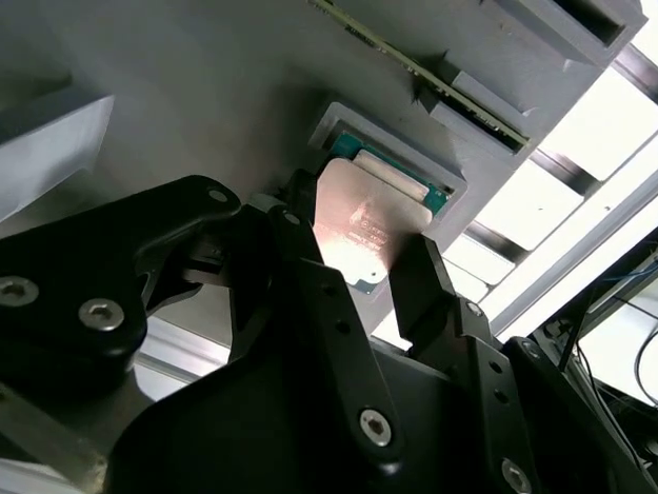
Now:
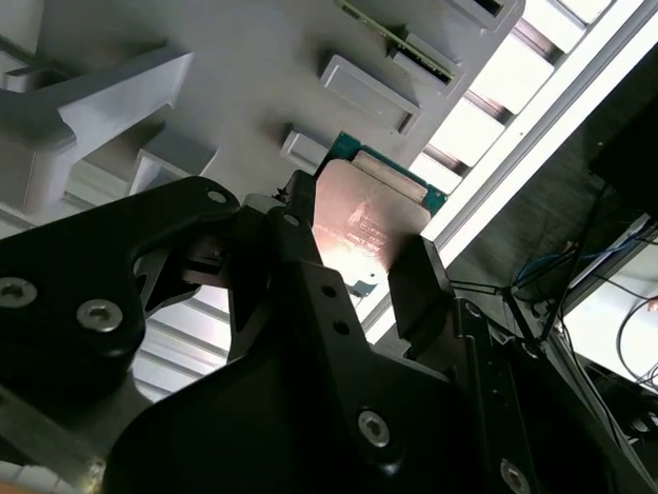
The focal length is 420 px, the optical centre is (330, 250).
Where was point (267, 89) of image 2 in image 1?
[231, 148]
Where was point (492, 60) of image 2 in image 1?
[574, 106]
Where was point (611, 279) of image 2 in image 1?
[631, 301]
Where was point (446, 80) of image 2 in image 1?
[515, 146]
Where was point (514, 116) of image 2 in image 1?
[598, 183]
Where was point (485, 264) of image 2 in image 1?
hidden
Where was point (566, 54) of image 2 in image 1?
out of view
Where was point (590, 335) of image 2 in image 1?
[607, 359]
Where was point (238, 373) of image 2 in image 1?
on the gripper
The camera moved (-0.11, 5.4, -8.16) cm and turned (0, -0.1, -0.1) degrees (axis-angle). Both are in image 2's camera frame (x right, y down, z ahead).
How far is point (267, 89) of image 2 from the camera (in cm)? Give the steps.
In image 1: (231, 148)
Lens distortion: small
Corrected for the turn = (231, 148) rotated by (0, 0.1, 0.1) degrees = (232, 148)
Parallax in y = 148 − 89 = 59 px
Pixels from centre = 148 − 250 = -102 px
Depth = (focal length × move down − pixels from centre × move ahead) / parallax = (420 × 5.4 − (-102) × (-8.16)) / 59 = (2268 − 832.32) / 59 = 1435.68 / 59 = 24.3 cm
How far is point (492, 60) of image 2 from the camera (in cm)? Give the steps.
In image 1: (574, 106)
Lens distortion: small
Corrected for the turn = (574, 106) rotated by (0, 0.1, 0.1) degrees = (575, 106)
Parallax in x = 575 − 492 = 83 px
Pixels from centre = 575 − 330 = 245 px
Depth = (focal length × move right − pixels from centre × move ahead) / parallax = (420 × (-0.11) − 245 × (-8.16)) / 83 = (-46.2 − (-1999.2)) / 83 = 1953 / 83 = 23.5 cm
